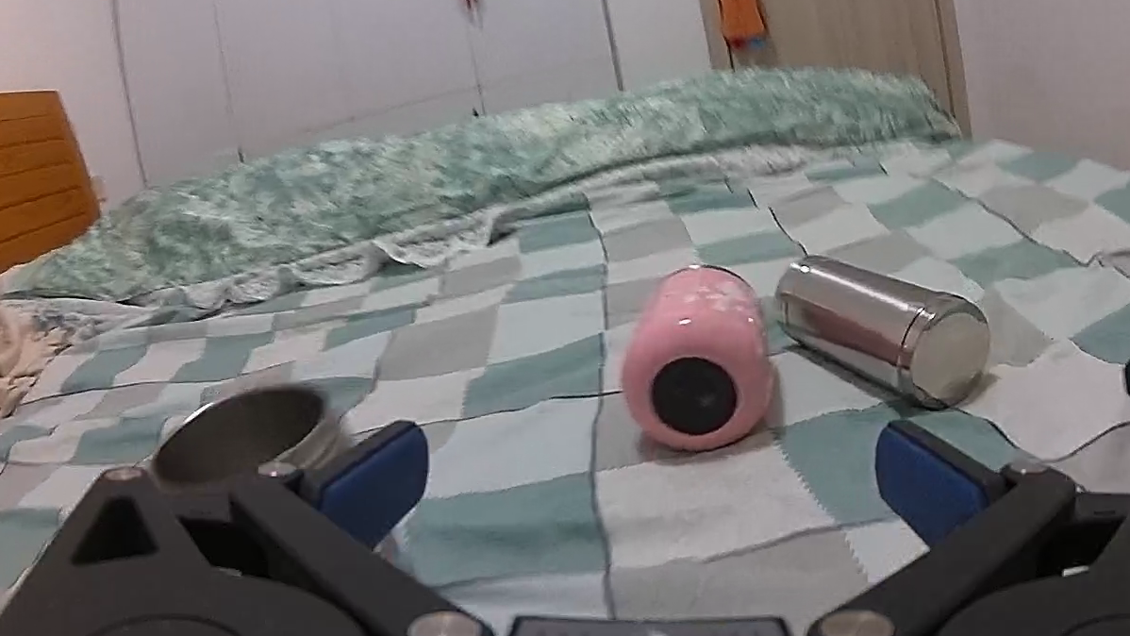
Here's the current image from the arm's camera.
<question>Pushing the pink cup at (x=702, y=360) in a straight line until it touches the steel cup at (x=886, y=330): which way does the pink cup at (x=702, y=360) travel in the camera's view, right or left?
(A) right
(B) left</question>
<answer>A</answer>
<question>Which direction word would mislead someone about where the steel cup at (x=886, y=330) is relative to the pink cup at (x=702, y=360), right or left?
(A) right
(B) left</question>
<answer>B</answer>
